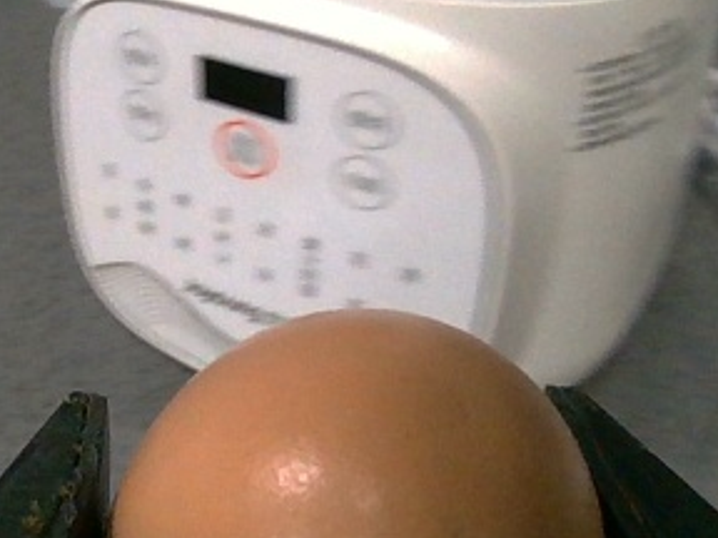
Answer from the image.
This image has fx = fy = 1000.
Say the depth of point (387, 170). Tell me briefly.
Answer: Seen from the camera, point (387, 170) lies at a depth of 26.4 cm.
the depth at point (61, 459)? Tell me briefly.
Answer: The estimated depth of point (61, 459) from the camera is 8.3 cm.
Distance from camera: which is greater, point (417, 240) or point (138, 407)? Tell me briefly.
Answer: Depth comparison of point (417, 240) and point (138, 407): the farther is point (138, 407).
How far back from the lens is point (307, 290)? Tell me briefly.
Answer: The distance between the lens and point (307, 290) is 29.8 cm.
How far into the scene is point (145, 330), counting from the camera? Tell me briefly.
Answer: The z-distance from the camera to point (145, 330) is 34.6 cm.
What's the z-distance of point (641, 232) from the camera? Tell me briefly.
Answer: Measured from the camera, point (641, 232) is 31.6 cm away.
